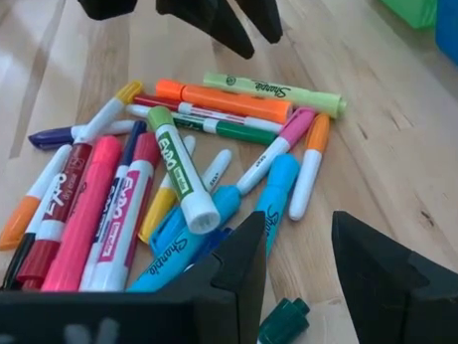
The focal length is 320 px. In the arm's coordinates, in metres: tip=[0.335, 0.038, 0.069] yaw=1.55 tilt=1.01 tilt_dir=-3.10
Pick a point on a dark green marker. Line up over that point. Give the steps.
Dark green marker: pixel (287, 319)
Going straight down, the gripper lands at: (301, 295)
Offset right in the picture ~ -0.008 m
Offset up in the picture ~ -0.016 m
Picture right, in the arm's axes = (cos(yaw), sin(yaw)) = (cos(1.55), sin(1.55)) = (0.021, 1.000)
Picture up, in the arm's axes = (-sin(yaw), cos(yaw)) = (-1.000, 0.021)
Move = offset right * picture right + offset up * picture up = -0.008 * (0.021, 1.000) + (-0.016) * (-1.000, 0.021) = (0.016, -0.008) m
Goal = tip + move = (0.335, 0.038) + (0.016, -0.008) = (0.351, 0.030) m
Length of the move = sqrt(0.016**2 + (-0.008)**2) = 0.018 m
Already lined up (within 0.02 m)? 0.018 < 0.02, so yes
